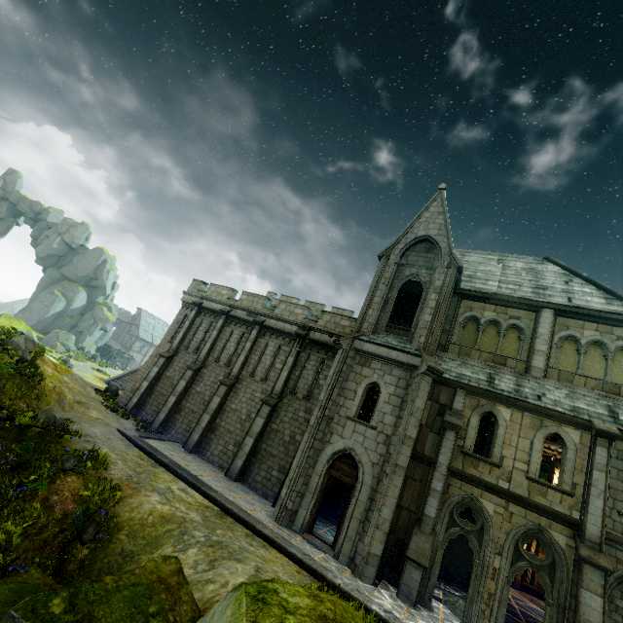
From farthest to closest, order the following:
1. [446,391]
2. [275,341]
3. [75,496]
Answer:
[275,341]
[446,391]
[75,496]

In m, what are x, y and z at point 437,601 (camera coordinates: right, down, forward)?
(5.06, 11.61, 12.49)

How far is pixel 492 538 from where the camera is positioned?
11484 mm

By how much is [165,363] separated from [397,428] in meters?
17.0

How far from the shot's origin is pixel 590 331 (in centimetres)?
1460

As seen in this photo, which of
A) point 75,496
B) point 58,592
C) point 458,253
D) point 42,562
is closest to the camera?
point 58,592

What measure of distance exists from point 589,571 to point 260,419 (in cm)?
1424

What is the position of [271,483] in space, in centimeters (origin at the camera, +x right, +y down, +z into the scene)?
(-210, 893, 1619)

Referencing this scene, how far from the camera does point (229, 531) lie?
10.7m

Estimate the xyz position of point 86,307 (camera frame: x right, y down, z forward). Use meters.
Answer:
(-41.87, -0.81, 57.88)

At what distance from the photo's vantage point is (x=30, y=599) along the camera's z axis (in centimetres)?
513

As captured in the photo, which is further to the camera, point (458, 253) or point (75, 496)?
point (458, 253)

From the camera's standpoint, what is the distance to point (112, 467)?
38.9 ft

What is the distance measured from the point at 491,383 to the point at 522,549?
6059mm

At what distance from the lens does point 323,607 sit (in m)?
2.62

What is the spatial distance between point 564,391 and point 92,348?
65591 mm

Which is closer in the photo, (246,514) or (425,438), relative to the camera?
(246,514)

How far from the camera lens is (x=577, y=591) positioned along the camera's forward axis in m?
9.77

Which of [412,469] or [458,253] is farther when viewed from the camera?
[458,253]

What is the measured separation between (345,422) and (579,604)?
9.13 meters

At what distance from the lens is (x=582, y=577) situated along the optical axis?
991 cm

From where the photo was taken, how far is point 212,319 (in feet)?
76.8

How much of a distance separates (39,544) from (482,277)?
22126 mm
